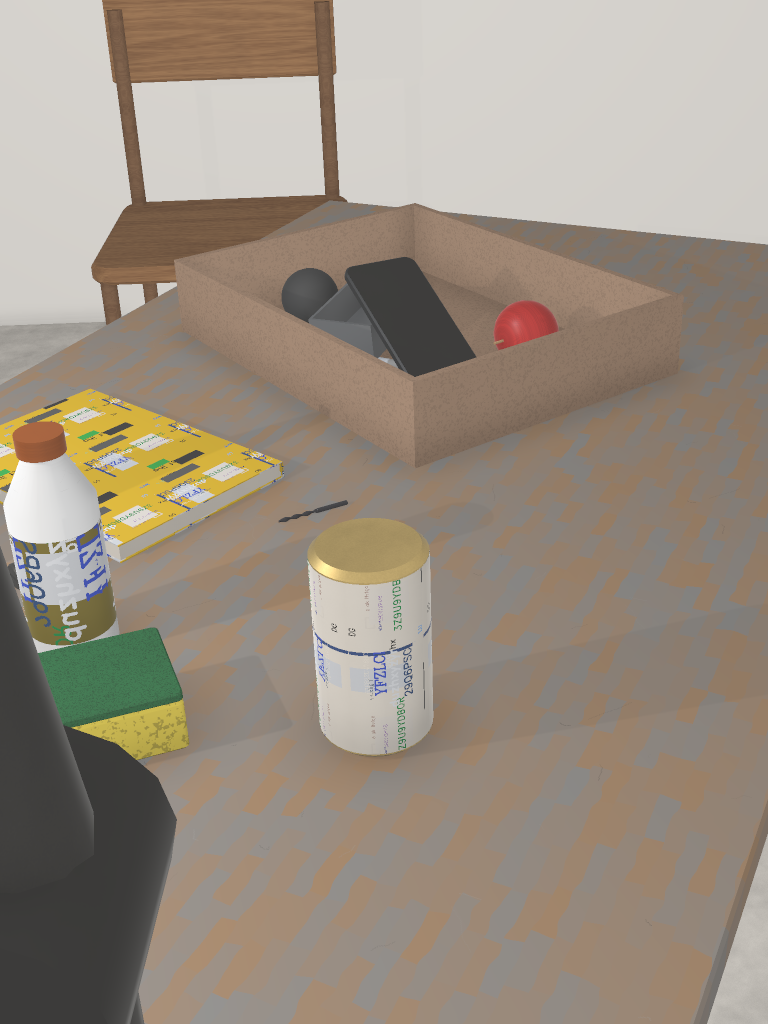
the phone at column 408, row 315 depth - 1173 mm
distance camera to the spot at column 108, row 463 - 1034 mm
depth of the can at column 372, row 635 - 685 mm
